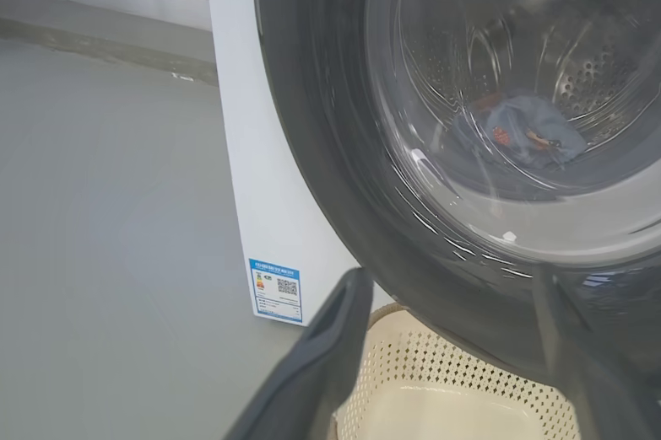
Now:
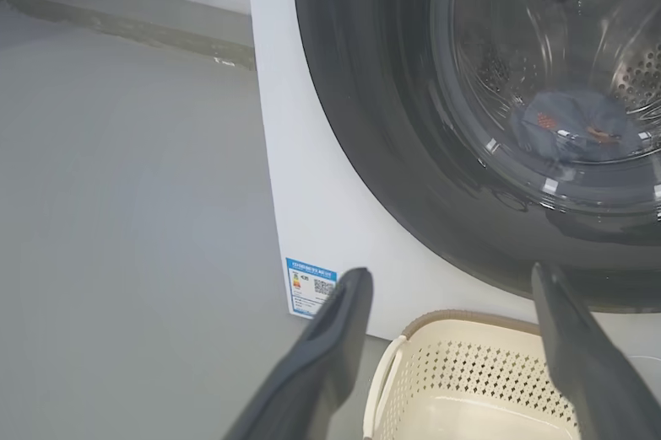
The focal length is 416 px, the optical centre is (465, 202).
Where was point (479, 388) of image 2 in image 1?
[441, 376]
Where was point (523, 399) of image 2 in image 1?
[483, 385]
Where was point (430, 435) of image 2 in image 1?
[395, 422]
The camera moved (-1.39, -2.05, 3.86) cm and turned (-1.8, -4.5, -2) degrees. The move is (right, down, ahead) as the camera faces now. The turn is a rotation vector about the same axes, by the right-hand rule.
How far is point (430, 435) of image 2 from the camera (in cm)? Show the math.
In image 1: (395, 422)
Lens distortion: small
With the camera's turn undone = (395, 422) rotated by (1.8, 4.5, 2) degrees = (422, 401)
Disparity in y = 401 - 435 = -34 px
Pixels from centre = 401 - 202 = 199 px
Depth = (focal length × move down - pixels from centre × move ahead) / disparity = (416 × (-2.05) - 199 × 3.86) / (-34) = (-852.8 - 768.14) / (-34) = -1620.94 / (-34) = 47.7 cm
